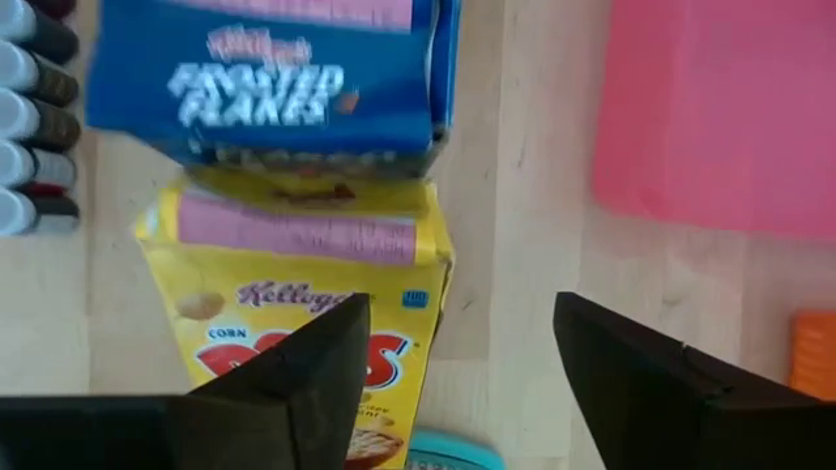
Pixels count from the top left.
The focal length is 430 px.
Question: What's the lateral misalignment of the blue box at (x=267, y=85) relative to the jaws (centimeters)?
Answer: left by 4.1

